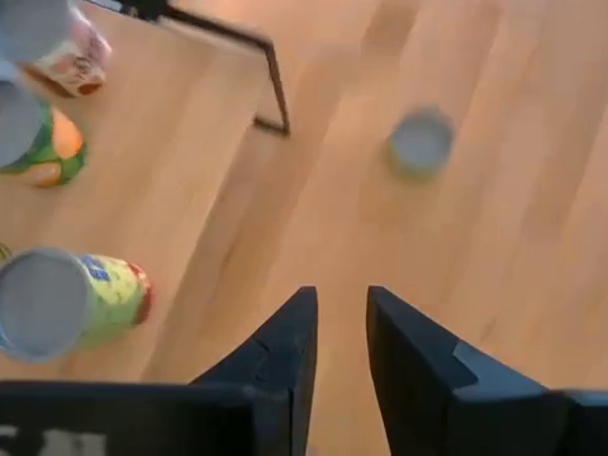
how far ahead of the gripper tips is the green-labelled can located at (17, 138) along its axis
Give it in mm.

Around 180 mm

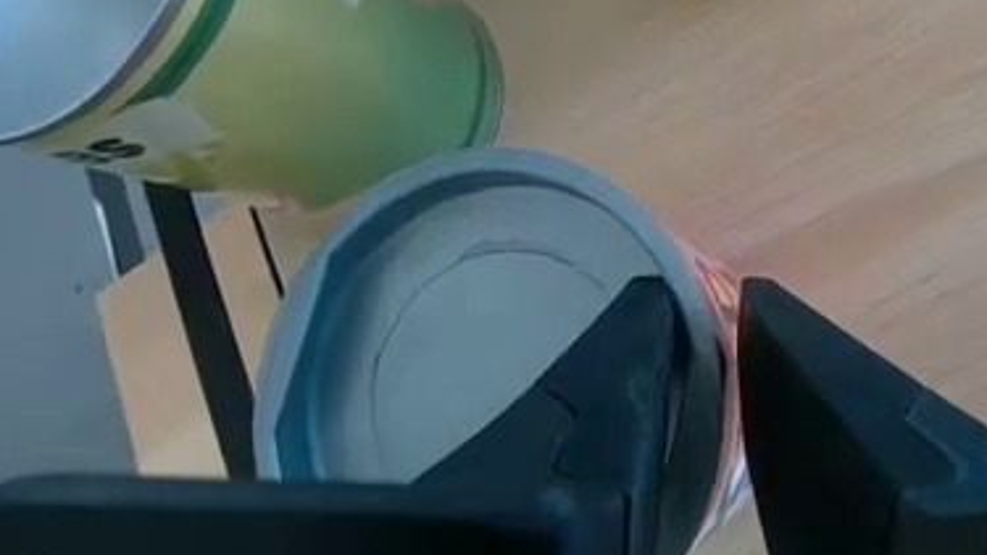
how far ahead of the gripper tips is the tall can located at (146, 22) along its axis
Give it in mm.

Around 34 mm

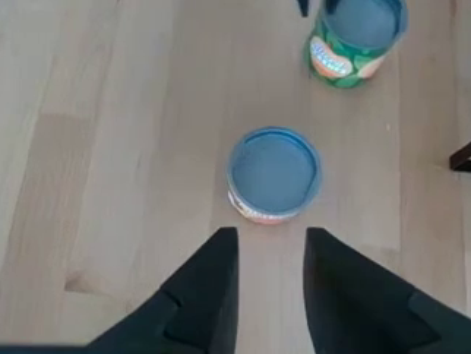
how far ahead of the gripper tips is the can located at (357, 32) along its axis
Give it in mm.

Around 251 mm

